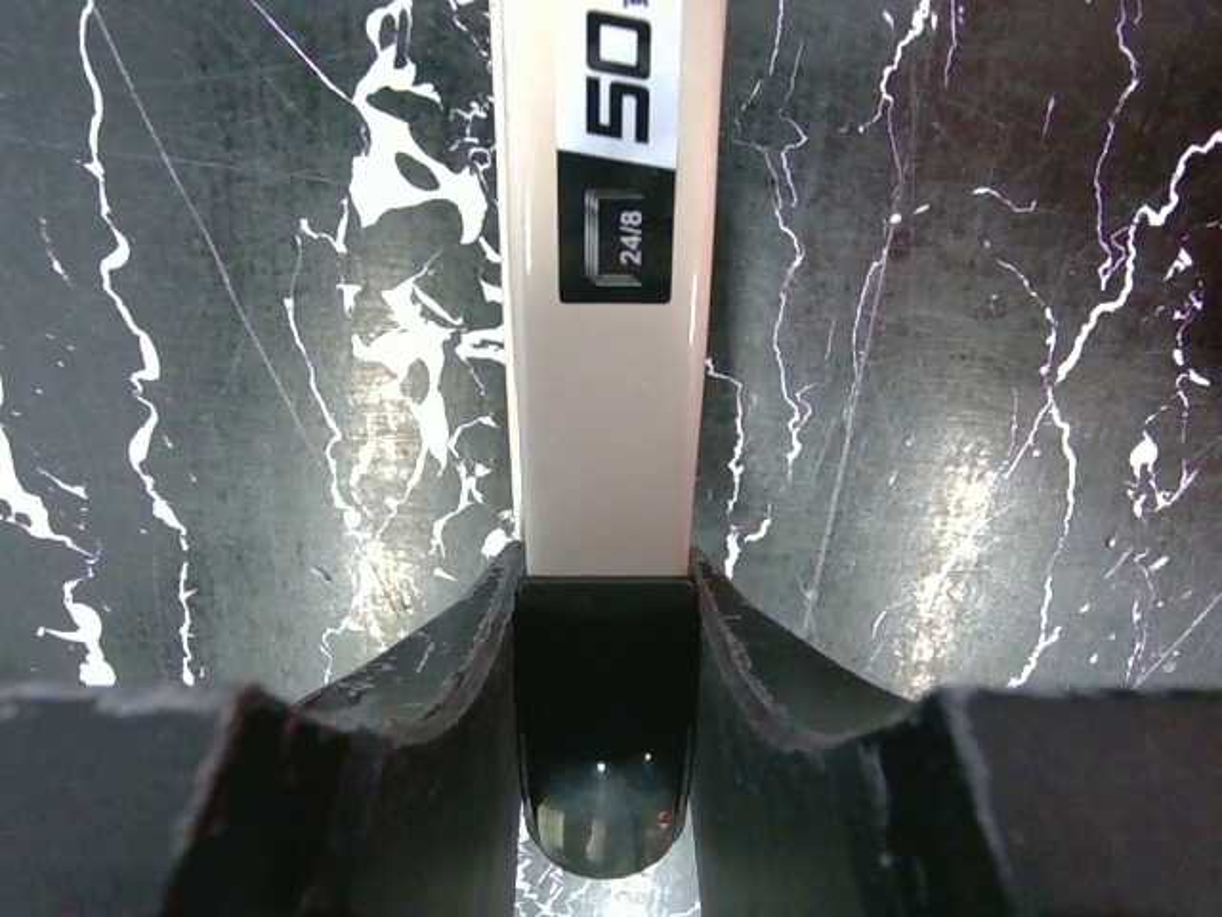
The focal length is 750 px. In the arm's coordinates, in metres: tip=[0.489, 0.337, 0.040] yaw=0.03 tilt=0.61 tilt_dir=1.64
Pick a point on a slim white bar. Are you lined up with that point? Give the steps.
Slim white bar: at (604, 383)
Spot straight below the gripper: (609, 564)
Error right in the picture ≈ 0.000 m
Error up in the picture ≈ 0.040 m
Picture right, in the arm's axes = (cos(yaw), sin(yaw)) = (cos(0.03), sin(0.03)) = (1.000, 0.030)
Picture up, in the arm's axes = (-sin(yaw), cos(yaw)) = (-0.030, 1.000)
Move = error right × picture right + error up × picture up = 0.000 × (1.000, 0.030) + 0.040 × (-0.030, 1.000) = (-0.001, 0.040) m
Goal = tip + move = (0.489, 0.337) + (-0.001, 0.040) = (0.488, 0.377) m
Distance to move = √((-0.001)² + 0.040²) = 0.040 m
Lined up (within 0.02 m)? 0.040 ≥ 0.02, so no
